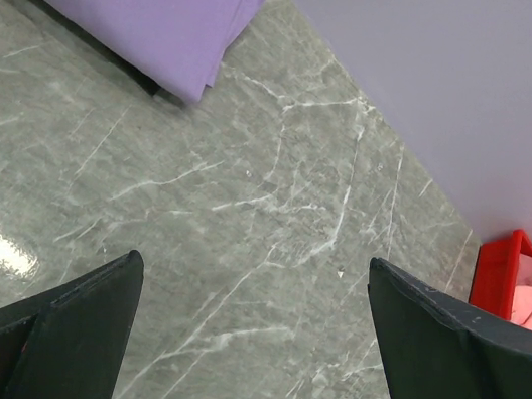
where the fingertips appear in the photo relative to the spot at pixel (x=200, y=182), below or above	below
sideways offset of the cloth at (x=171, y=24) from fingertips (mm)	left by 86
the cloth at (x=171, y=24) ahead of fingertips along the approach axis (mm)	277
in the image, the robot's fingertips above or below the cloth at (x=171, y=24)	below
